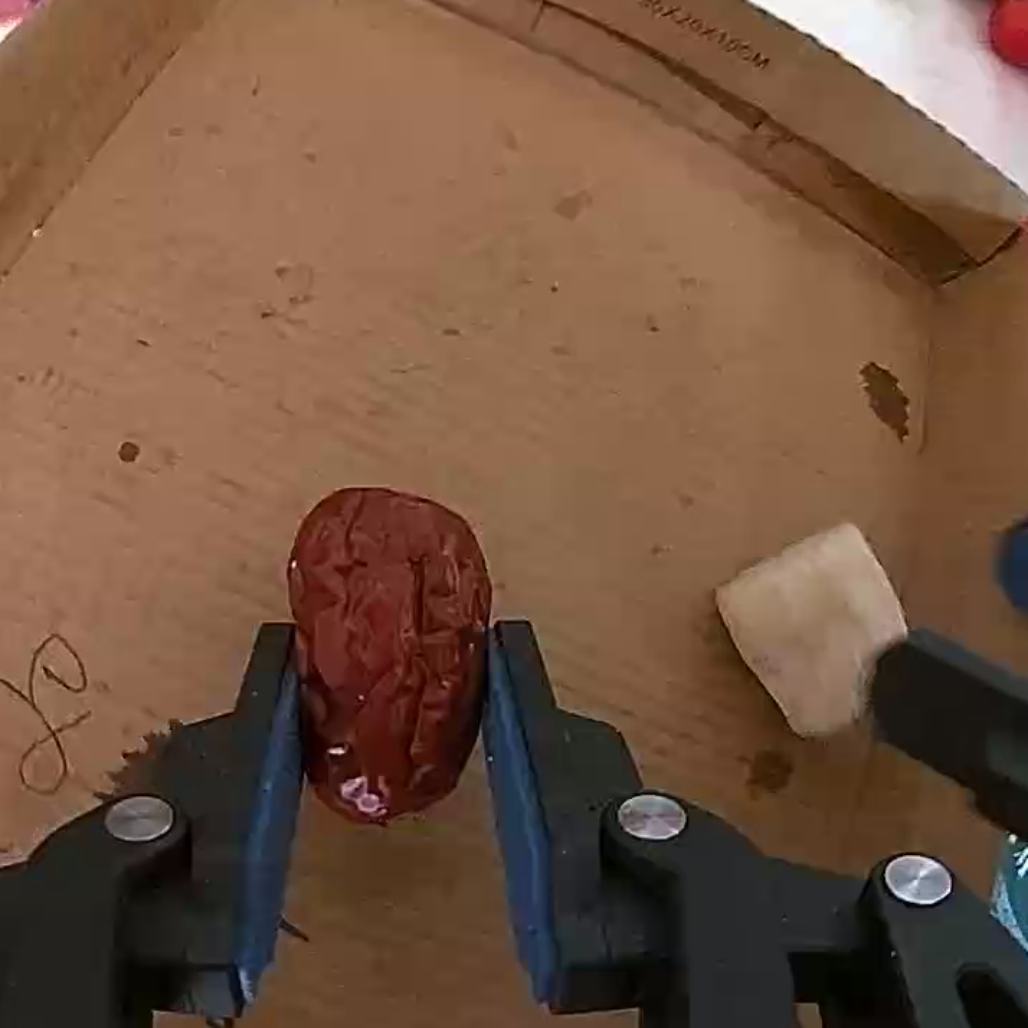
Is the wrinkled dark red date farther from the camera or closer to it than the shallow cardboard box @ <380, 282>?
closer

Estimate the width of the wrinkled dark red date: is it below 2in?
yes

